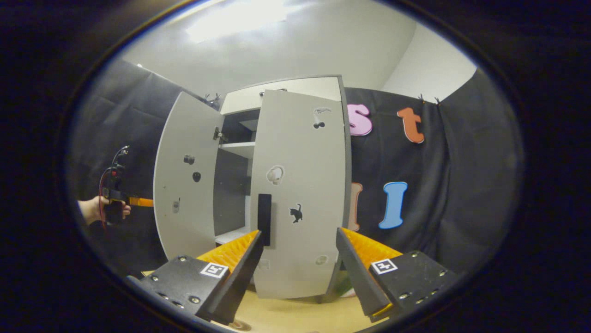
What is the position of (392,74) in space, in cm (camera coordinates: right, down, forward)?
(142.3, -160.4, 137.5)

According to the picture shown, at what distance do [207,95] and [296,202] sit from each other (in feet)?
3.94

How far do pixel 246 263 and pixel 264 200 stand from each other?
291 mm

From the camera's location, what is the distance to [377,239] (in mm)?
668

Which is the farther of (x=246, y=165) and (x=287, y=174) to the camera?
(x=246, y=165)

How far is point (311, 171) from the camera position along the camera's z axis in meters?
0.41

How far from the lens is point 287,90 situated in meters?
0.50

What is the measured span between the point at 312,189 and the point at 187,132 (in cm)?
45.6

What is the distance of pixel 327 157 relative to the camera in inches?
16.42

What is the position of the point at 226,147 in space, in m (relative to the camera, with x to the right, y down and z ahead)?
(-0.295, -0.108, 0.574)

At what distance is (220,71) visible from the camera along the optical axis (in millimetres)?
1345

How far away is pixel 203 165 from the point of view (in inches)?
18.73

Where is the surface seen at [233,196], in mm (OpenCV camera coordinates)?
(-315, 149, 681)

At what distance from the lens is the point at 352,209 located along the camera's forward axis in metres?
0.72

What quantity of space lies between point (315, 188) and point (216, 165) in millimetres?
422

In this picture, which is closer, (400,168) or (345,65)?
(400,168)

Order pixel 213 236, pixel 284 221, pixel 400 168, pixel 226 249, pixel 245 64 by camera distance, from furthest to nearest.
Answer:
1. pixel 245 64
2. pixel 400 168
3. pixel 213 236
4. pixel 284 221
5. pixel 226 249

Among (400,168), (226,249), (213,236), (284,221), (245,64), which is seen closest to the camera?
(226,249)

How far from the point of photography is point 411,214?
63.1cm

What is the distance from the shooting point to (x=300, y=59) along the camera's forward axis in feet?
4.81

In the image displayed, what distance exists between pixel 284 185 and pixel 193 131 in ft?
1.25

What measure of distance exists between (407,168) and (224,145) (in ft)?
3.11

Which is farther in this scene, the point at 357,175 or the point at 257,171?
the point at 357,175
